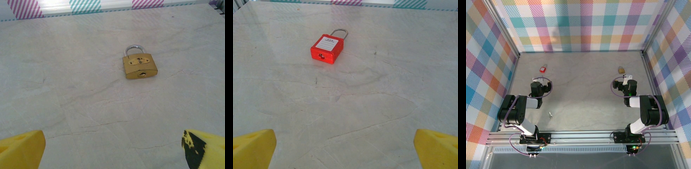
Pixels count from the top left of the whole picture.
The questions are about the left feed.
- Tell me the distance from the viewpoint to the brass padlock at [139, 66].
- 21.1 centimeters from the camera.
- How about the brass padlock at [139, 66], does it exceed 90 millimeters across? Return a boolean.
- False
